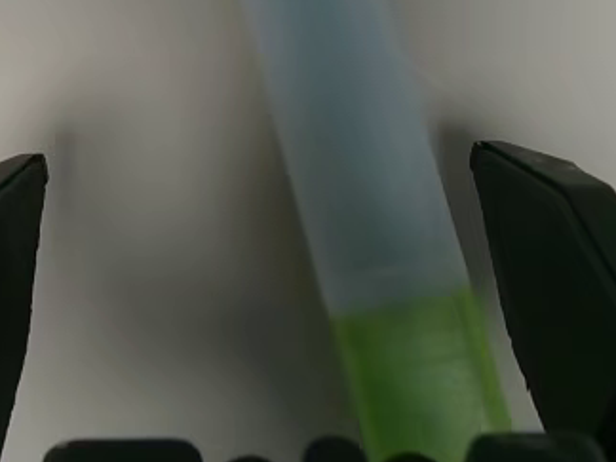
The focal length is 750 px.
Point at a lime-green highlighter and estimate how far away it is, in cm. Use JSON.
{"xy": [360, 213], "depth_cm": 13.1}
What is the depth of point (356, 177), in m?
0.131
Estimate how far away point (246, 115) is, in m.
0.138
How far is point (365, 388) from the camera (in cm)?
13.2
